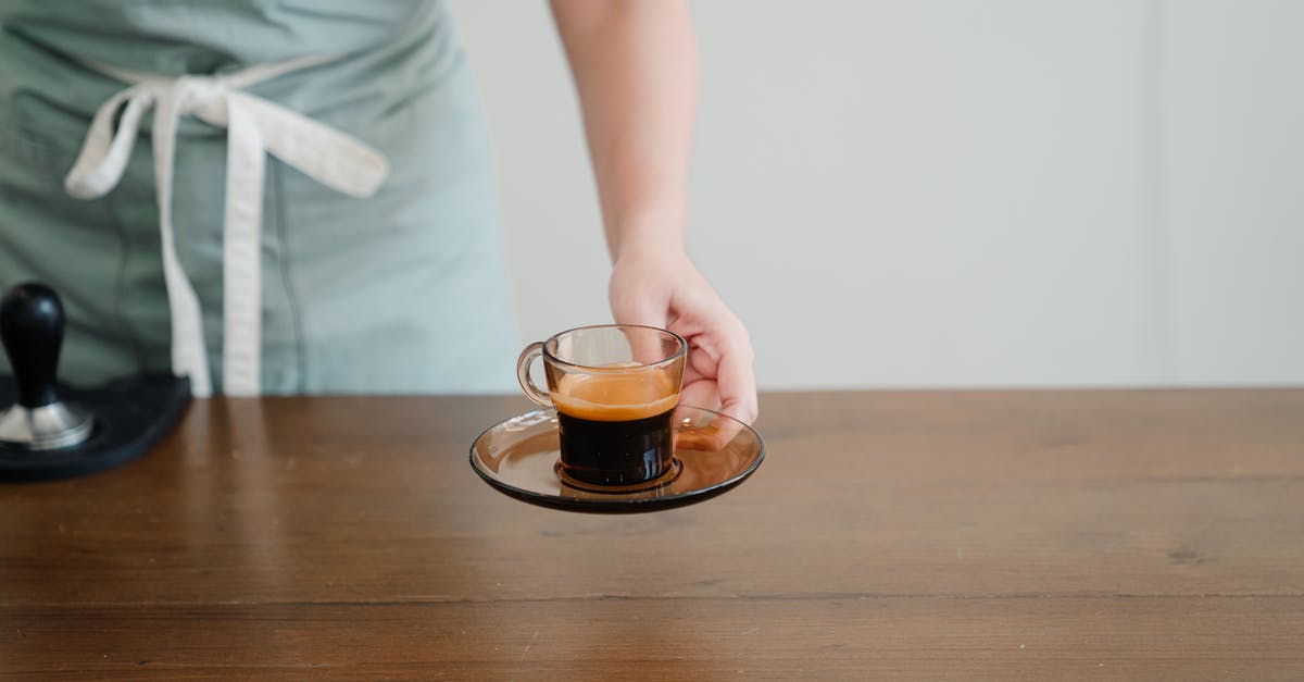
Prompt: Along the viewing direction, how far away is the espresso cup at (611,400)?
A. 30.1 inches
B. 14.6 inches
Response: A.

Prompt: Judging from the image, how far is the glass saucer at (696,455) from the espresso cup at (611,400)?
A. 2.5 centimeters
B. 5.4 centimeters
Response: B.

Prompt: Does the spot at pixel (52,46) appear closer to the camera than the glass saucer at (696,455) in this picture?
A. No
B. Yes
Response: A.

